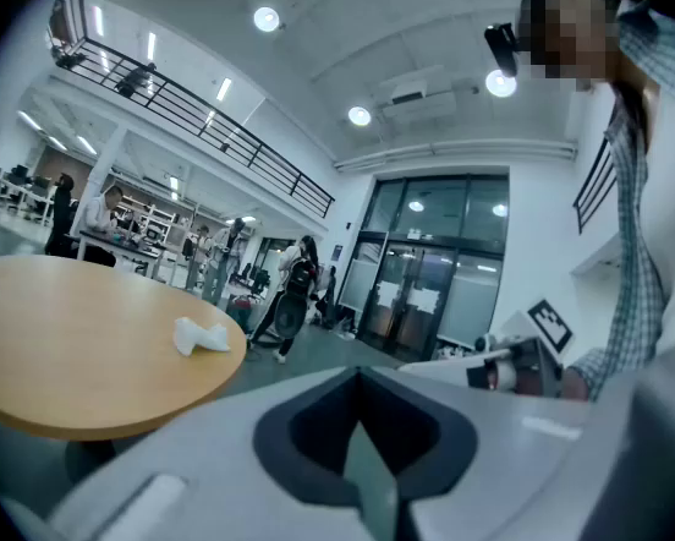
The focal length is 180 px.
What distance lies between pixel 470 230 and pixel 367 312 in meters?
2.56

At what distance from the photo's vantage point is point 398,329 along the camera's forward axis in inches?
126.10

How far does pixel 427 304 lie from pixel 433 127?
3845 mm

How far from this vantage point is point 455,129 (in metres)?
3.09

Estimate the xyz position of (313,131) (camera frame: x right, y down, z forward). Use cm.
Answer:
(-62.7, -350.6, 406.4)

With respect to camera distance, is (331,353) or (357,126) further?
(357,126)

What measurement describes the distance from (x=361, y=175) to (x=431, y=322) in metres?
3.96

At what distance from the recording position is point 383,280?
12.154 feet

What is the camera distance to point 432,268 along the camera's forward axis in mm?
3172

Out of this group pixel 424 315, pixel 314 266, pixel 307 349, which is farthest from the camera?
pixel 424 315

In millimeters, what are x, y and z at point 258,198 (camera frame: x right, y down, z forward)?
(-1568, -1428, 3427)

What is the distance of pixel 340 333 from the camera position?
11.664ft

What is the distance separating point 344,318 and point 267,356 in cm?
222.2

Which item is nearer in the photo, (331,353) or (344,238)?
(331,353)

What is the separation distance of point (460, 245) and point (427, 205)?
123.2 centimetres

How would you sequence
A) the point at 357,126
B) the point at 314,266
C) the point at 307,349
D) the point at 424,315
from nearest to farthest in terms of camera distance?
the point at 314,266 < the point at 307,349 < the point at 424,315 < the point at 357,126

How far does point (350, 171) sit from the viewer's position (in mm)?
4852

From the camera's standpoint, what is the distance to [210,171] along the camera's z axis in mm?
2677

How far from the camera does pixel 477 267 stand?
8.715ft

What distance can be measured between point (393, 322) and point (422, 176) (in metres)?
3.42

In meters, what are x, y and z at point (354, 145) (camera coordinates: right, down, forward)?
(0.415, -3.402, 4.475)

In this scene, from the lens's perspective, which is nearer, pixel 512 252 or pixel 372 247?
pixel 512 252

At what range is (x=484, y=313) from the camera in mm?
2360
